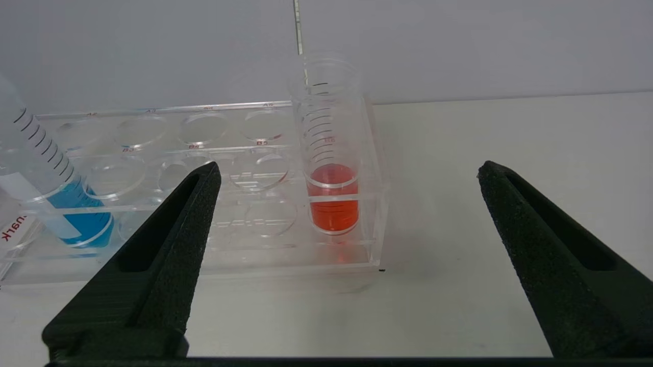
Pixel (511,194) closer than 4.1 cm to the lens? Write 1 for yes and 0 for no.
Answer:
0
How far does the camera sit from the blue tube at pixel (56,189) (cm)? No need to be exact.
Answer:
About 17 cm.
Who's closer to the camera, pixel (470,200) or pixel (381,296)?
Answer:
Pixel (381,296).
What's the distance from my viewpoint to pixel (265,269) (cm)? No need to be exact.
Answer:
About 22 cm.
Pixel (626,102) or pixel (352,350): which one is nearer the camera?
Answer:
Pixel (352,350).
What's the z-distance of pixel (399,64) from the camera (cm)? No need to be exact.
Answer:
About 31 cm.
